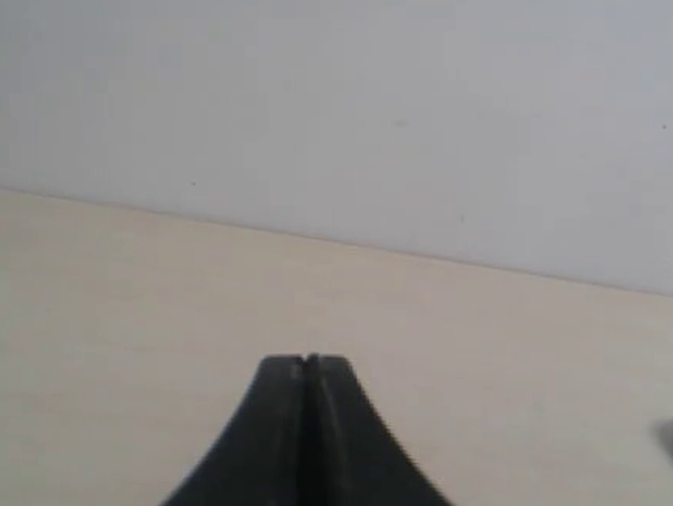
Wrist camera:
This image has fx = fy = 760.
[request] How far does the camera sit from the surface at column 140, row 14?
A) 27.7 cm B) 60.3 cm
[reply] B)
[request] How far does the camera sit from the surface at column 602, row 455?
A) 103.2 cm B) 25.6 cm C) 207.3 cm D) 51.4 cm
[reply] D)
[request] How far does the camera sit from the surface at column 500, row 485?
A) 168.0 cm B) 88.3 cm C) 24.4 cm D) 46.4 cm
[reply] D)
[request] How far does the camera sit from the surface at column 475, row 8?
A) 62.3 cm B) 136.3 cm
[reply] A)
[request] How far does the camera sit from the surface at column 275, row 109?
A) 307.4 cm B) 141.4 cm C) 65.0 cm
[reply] C)
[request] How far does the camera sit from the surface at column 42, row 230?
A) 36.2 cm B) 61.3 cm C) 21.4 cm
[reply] B)
